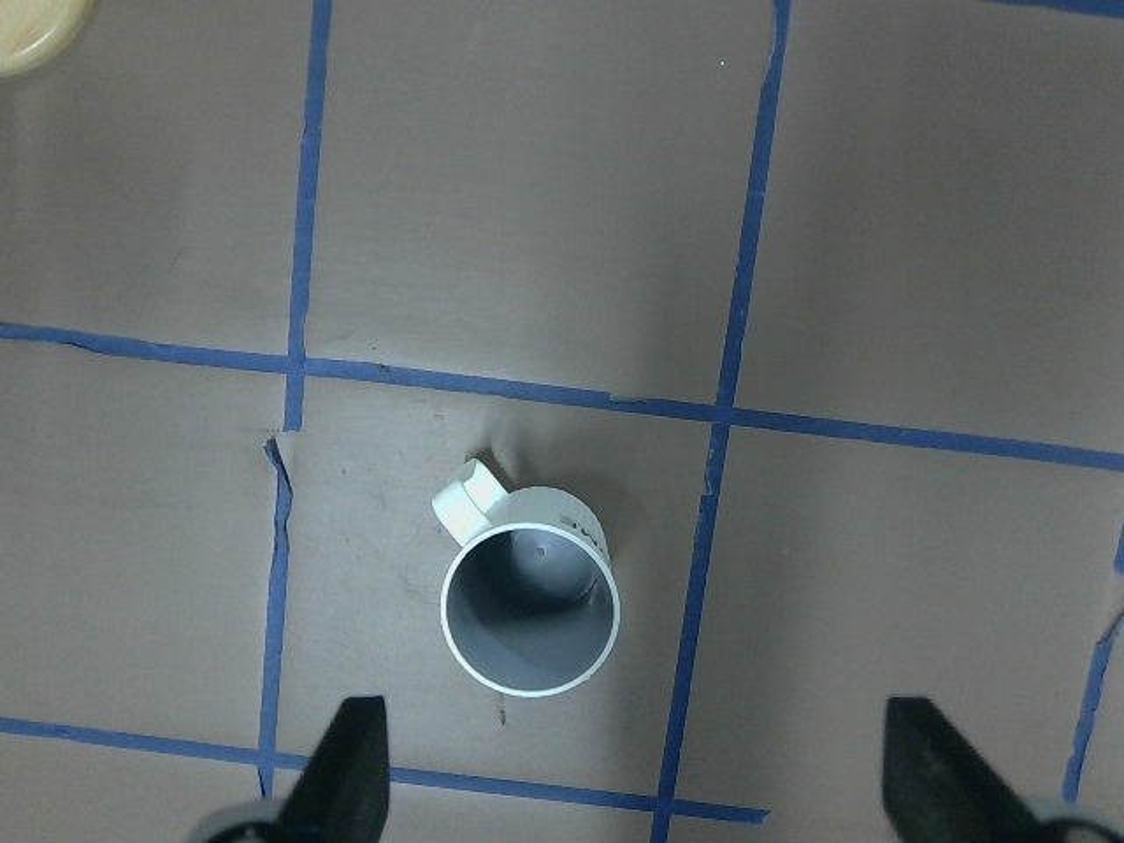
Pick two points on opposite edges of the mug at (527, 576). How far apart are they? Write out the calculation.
Real span ≈ 10.7 cm
Endpoints: (521, 490), (536, 695)
Span in pixels = √((536 − 521)² + (695 − 490)²) = 206 px
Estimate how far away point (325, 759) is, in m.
0.122
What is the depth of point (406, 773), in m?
0.493
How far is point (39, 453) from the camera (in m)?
0.468
